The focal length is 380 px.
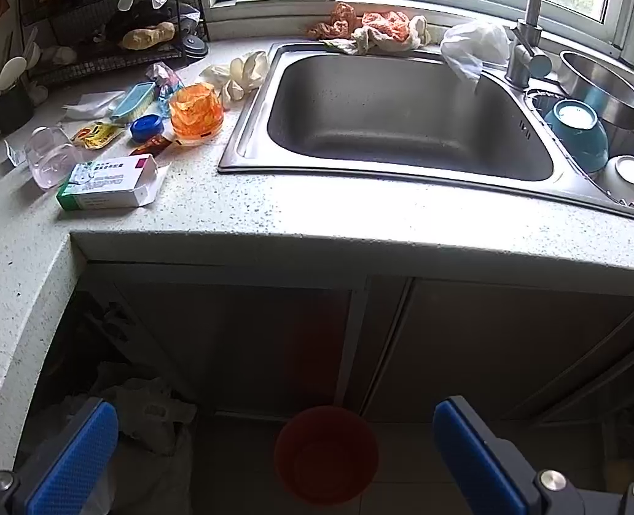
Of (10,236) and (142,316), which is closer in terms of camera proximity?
(10,236)

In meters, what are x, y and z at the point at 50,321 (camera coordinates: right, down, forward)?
(-0.256, 0.057, 0.290)

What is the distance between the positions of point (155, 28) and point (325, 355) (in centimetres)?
61.1

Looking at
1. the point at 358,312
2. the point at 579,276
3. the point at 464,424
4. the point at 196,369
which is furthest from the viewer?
the point at 196,369

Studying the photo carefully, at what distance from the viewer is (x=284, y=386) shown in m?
0.645

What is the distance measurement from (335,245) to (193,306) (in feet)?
0.683

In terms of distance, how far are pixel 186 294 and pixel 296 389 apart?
13.37 inches

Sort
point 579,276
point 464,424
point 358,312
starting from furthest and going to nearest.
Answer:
point 358,312 > point 579,276 > point 464,424

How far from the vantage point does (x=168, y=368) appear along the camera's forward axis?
62.7 centimetres

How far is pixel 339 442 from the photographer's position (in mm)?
756

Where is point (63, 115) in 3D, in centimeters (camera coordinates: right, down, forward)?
(-42.9, -26.3, 50.8)

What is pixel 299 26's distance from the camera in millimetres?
632

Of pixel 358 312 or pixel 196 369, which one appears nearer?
pixel 358 312

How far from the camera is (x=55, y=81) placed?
56.4cm

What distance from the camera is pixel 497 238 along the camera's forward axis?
1.013 ft

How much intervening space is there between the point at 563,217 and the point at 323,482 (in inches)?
27.02

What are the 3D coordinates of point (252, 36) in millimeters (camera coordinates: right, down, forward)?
(-116, -448, 650)

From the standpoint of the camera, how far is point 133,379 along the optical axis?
65.6cm

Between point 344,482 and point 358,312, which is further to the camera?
point 344,482

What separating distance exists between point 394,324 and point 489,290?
12.4 cm

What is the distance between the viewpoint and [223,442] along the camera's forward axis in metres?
0.856

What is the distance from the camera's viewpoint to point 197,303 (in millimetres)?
419

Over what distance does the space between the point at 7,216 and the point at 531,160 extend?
0.715 m
